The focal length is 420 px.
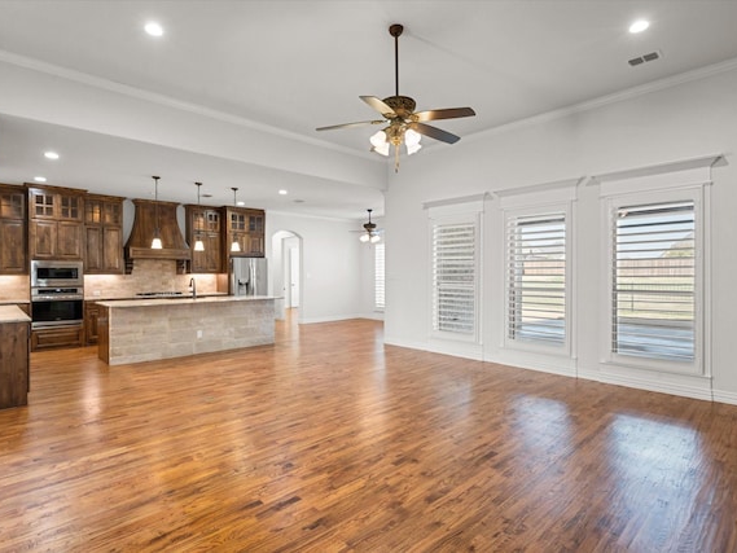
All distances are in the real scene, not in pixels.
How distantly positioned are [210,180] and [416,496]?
19.4ft

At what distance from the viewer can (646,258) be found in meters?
4.66

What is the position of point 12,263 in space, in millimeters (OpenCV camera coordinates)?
(-6184, -224, 7152)

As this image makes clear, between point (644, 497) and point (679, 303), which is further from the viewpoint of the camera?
point (679, 303)

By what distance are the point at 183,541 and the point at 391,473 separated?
128cm

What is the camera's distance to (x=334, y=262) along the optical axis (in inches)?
469

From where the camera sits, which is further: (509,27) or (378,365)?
(378,365)

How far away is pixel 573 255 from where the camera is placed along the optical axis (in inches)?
208

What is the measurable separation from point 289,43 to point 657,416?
15.4 ft

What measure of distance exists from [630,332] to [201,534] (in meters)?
4.72

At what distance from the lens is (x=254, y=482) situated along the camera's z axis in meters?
2.62

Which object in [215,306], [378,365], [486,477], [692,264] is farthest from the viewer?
[215,306]

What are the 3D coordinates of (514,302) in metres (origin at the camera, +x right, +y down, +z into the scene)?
(2.01, 0.36, 5.83)

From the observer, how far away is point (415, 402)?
4254mm

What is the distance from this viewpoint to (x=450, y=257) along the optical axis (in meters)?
6.57

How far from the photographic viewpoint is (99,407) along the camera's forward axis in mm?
4067

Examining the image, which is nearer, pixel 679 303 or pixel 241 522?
pixel 241 522

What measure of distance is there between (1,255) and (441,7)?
8.02 metres

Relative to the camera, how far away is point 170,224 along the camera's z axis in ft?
29.3

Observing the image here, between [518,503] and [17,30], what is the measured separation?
16.7ft

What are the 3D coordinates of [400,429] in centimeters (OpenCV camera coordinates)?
(27, 128, 353)

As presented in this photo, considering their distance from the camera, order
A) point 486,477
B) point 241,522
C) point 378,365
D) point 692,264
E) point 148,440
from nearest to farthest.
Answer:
point 241,522
point 486,477
point 148,440
point 692,264
point 378,365

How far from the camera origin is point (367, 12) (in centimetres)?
324
